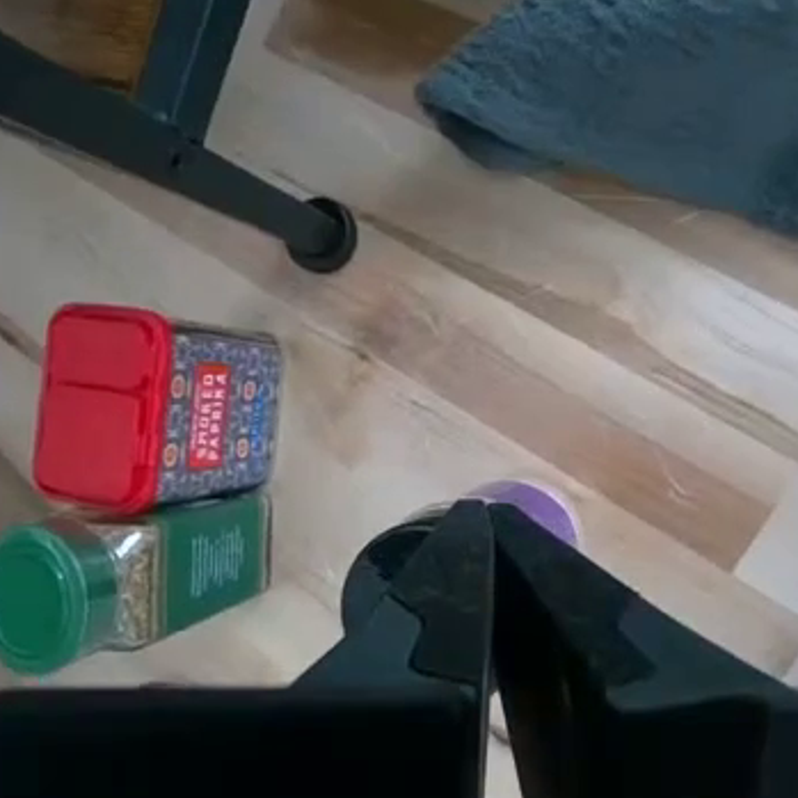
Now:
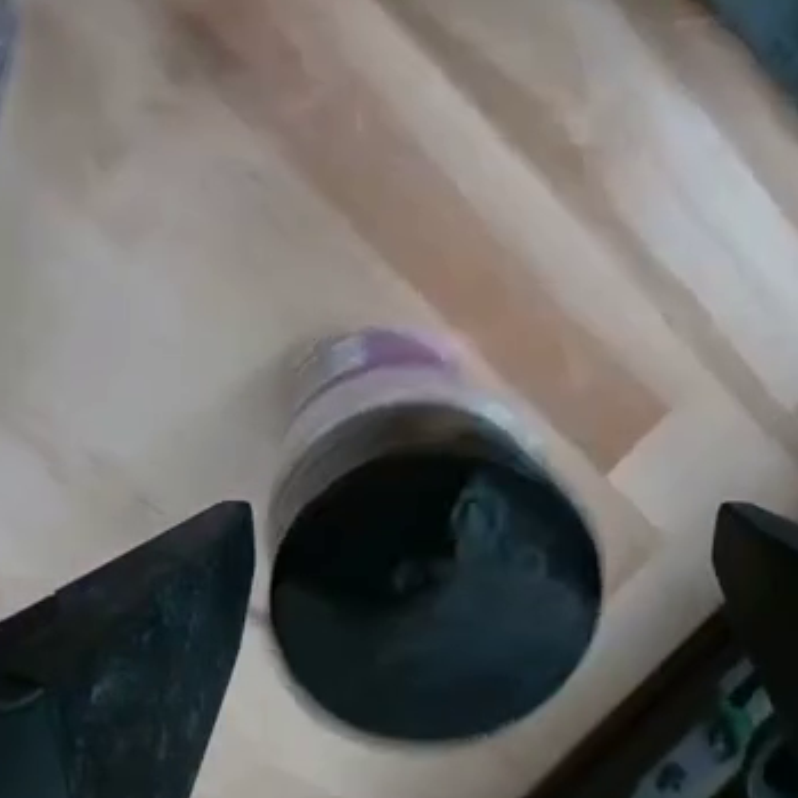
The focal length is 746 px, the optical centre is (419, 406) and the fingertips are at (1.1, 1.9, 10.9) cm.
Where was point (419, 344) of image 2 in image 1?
[545, 490]
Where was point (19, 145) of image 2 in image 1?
[291, 420]
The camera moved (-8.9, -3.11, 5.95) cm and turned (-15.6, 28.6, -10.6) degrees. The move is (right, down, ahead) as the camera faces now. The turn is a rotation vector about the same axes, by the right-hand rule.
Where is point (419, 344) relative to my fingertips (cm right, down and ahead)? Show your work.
In image 1: (545, 490)
Lens distortion: small
With the camera's turn undone = (545, 490) rotated by (15.6, -28.6, 10.6) degrees = (162, 268)
Parallax in x = 162 - 419 = -257 px
Pixels from centre = 162 - 419 = -257 px
Depth = (focal length * move right - pixels from centre * move ahead) / parallax = (746 * (-8.9) - (-257) * 5.95) / (-257) = (-6639.4 - (-1529.15)) / (-257) = -5110.25 / (-257) = 19.9 cm
Right of the camera = (x - centre x) * depth / focal length = (419 - 419) * 19.9 / 746 = 0.0 cm
Down from the camera = (y - centre y) * depth / focal length = (344 - 406) * 19.9 / 746 = -1.7 cm
Offset = (right, down, depth) - fingertips = (0.0, -1.7, 19.9) - (1.1, 1.9, 10.9) = (-1.1, -3.6, 9.0) cm
Between the fingers? no
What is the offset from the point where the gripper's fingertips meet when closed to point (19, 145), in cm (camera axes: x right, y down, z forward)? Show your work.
In image 1: (291, 420)
Lens distortion: small
With the camera's turn undone = (291, 420) rotated by (15.6, -28.6, 10.6) degrees = (-166, 110)
Parallax in x = -166 - 19 = -185 px
Pixels from centre = -166 - 419 = -585 px
Depth = (focal length * move right - pixels from centre * move ahead) / parallax = (746 * (-8.9) - (-585) * 5.95) / (-185) = (-6639.4 - (-3480.75)) / (-185) = -3158.65 / (-185) = 17.1 cm
Right of the camera ~ -9.3 cm
Down from the camera ~ -6.1 cm
Offset = (right, down, depth) - fingertips = (-9.3, -6.1, 17.1) - (1.1, 1.9, 10.9) = (-10.4, -8.0, 6.2) cm
Between the fingers? no
